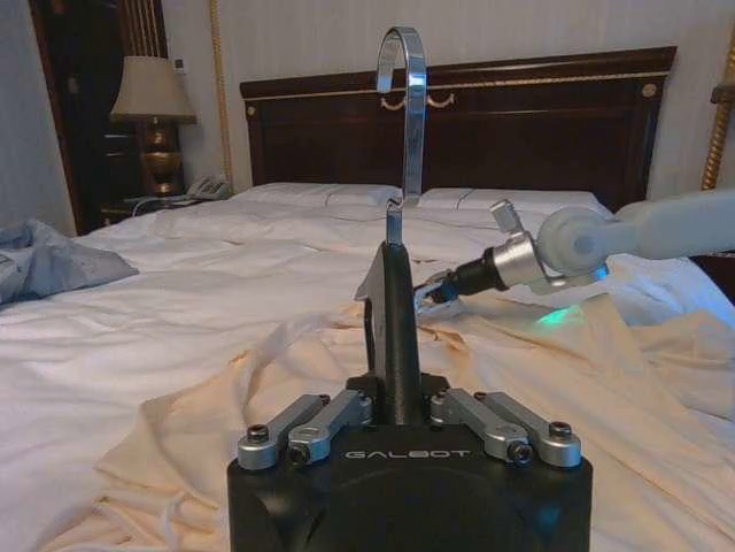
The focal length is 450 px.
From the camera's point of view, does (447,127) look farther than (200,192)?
No

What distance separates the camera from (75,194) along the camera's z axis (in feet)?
10.822

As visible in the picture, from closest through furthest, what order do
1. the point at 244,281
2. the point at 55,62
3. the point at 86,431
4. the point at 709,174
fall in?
the point at 86,431
the point at 244,281
the point at 709,174
the point at 55,62

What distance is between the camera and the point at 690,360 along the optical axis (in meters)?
0.567

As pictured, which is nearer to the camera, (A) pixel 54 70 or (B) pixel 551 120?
(B) pixel 551 120

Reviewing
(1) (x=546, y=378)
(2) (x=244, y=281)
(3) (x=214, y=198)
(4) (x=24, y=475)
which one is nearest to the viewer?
(4) (x=24, y=475)

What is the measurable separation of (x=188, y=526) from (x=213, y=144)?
2.642m

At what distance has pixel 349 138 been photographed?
223.2 centimetres

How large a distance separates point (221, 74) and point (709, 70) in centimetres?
225.9

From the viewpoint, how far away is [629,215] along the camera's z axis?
1.933 ft

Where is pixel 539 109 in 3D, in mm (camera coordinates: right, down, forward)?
(694, -708, 1855)

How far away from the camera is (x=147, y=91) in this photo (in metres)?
2.328

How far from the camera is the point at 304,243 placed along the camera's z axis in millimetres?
1235

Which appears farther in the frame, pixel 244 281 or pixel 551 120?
pixel 551 120

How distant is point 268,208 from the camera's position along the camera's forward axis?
1.649m

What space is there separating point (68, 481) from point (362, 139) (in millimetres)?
2028

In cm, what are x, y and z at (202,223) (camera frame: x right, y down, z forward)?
(-54.2, -18.8, 146.0)

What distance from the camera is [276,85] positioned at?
229.0 cm

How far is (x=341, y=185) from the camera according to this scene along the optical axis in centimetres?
219.8

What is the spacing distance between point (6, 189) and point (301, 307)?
127.63 inches

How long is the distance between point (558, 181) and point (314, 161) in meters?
1.192

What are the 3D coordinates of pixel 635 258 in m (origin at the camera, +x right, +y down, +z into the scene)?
(0.572, -0.051, 0.973)

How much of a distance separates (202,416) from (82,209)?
139.61 inches
